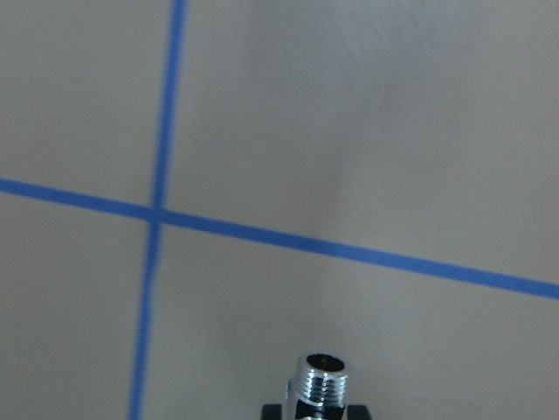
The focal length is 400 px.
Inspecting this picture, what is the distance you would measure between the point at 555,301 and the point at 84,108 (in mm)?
384

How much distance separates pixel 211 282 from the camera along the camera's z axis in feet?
1.044

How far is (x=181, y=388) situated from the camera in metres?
0.330

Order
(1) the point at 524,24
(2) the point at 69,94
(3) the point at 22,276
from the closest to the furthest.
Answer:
1. (1) the point at 524,24
2. (2) the point at 69,94
3. (3) the point at 22,276

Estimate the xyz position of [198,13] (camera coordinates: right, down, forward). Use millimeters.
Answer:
(-59, -141, 292)

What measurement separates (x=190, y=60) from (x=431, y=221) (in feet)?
0.702

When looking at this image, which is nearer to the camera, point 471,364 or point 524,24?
point 524,24

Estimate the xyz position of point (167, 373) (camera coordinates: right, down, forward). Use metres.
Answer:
(-0.092, 0.135, 0.329)

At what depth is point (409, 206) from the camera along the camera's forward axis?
299mm

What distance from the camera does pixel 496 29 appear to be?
0.279 metres

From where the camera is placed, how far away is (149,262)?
0.320 meters

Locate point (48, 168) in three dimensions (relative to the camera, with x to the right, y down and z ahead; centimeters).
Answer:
(-18.2, -3.1, 31.7)

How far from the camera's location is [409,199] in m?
0.299

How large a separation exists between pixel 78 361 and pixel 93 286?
0.222 feet

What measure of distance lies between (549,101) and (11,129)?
40.2 centimetres

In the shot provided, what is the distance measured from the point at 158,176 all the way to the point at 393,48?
0.646 ft

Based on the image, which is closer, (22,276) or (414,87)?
(414,87)

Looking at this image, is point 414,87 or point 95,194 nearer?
point 414,87

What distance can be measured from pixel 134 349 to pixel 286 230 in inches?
6.32

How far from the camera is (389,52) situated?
0.287 m

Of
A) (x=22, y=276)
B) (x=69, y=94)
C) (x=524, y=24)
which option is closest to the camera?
(x=524, y=24)

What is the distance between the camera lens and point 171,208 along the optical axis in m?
0.313

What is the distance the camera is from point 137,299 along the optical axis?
324 millimetres
